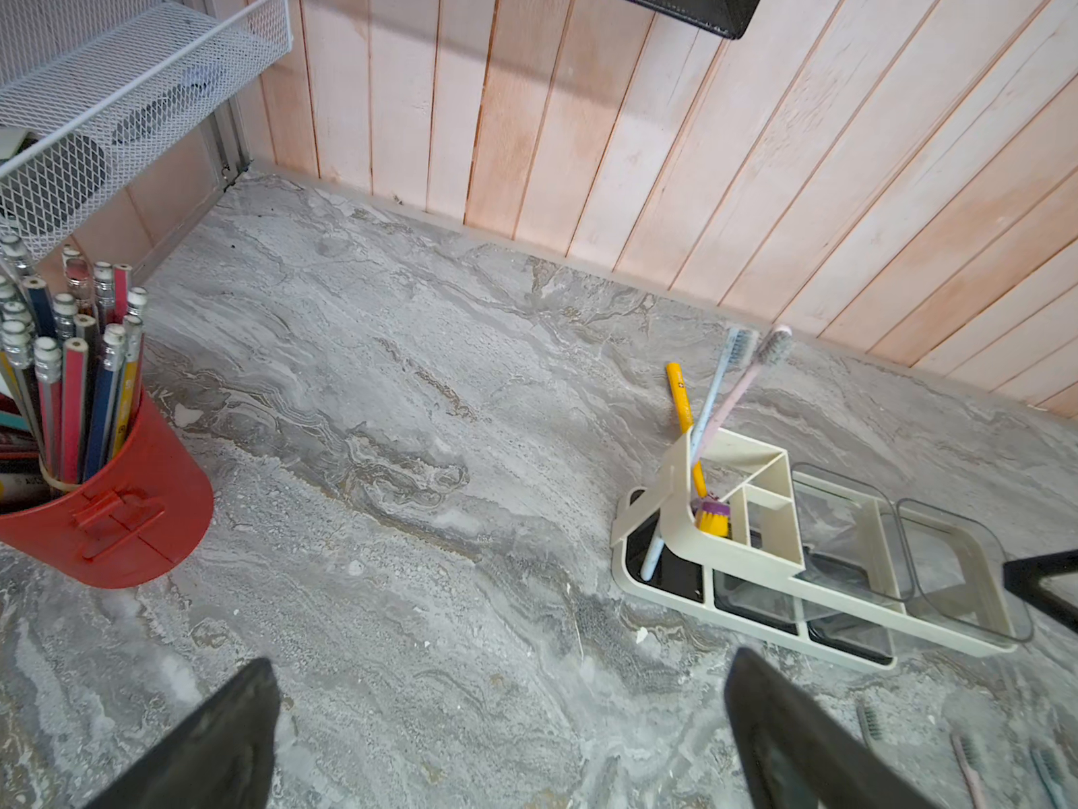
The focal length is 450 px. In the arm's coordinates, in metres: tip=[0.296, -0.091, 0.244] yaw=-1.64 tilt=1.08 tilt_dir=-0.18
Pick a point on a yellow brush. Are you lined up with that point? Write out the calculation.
Yellow brush: at (679, 400)
Going straight down, the gripper lands at: (426, 720)
Offset right in the image: about 0.220 m
Offset up in the image: about 0.248 m
Image right, in the arm's axes = (cos(yaw), sin(yaw)) = (cos(-1.64), sin(-1.64)) = (-0.069, -0.998)
Image up, in the arm's axes = (-sin(yaw), cos(yaw)) = (0.998, -0.069)
Move = offset right * image right + offset up * image up = 0.220 * (-0.069, -0.998) + 0.248 * (0.998, -0.069) = (0.232, -0.237) m
Goal = tip + move = (0.296, -0.091) + (0.232, -0.237) = (0.528, -0.328) m
Length of the move = sqrt(0.232^2 + (-0.237)^2) = 0.332 m
Lined up (within 0.02 m)? 0.332 >= 0.02, so no
